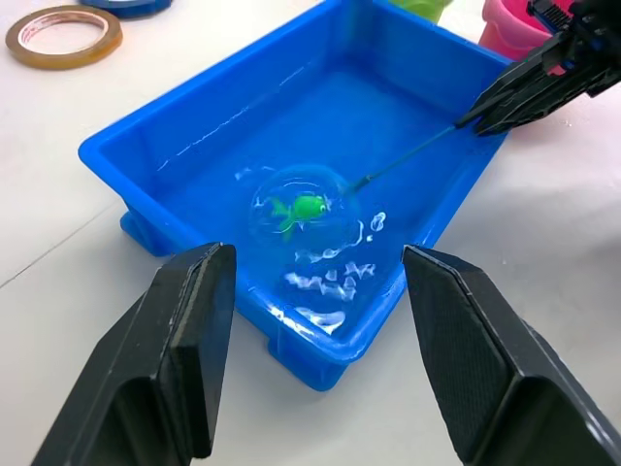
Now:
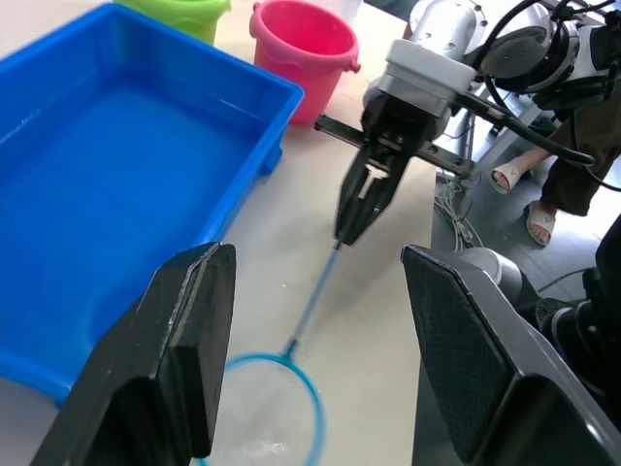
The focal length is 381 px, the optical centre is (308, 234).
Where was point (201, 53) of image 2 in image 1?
[426, 35]
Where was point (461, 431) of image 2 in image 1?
on the gripper
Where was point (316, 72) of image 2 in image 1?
hidden
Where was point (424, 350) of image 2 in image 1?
on the gripper
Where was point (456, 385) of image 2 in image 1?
on the gripper
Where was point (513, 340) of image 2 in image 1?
on the gripper
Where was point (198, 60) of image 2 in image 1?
[423, 44]
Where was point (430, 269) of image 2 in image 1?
on the gripper
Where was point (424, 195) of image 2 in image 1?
out of view
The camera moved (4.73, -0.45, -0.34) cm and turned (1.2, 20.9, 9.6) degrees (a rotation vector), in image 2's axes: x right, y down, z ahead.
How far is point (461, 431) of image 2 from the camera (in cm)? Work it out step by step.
Match in image 1: it moves with the camera, so can't triangulate
Estimated depth: about 6.7 cm
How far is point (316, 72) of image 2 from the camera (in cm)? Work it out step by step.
Match in image 1: hidden, so can't triangulate
Estimated depth: about 34.6 cm
